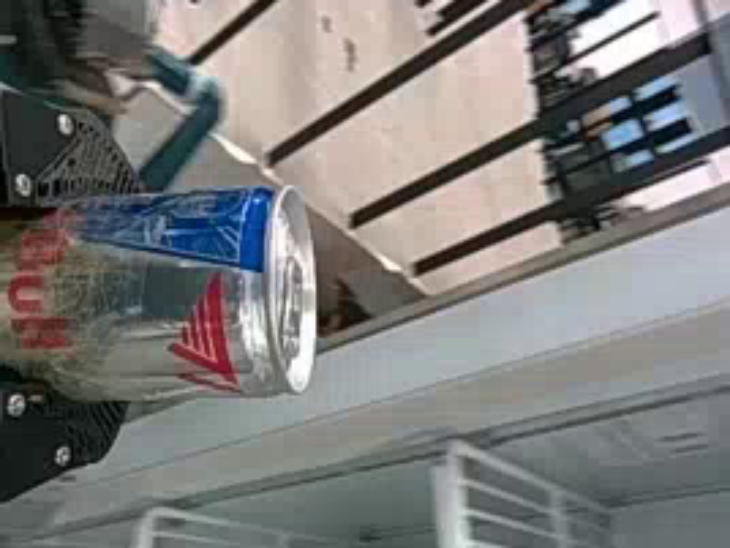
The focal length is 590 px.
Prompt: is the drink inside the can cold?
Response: I can't tell the drink's temperature from a photo.

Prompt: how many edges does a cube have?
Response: A cube has 12 edges.

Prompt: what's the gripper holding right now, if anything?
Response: a drink can

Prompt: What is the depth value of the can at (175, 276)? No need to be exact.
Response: About 13 cm.

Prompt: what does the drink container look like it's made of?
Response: It looks like it's made of thin metal, probably aluminum.

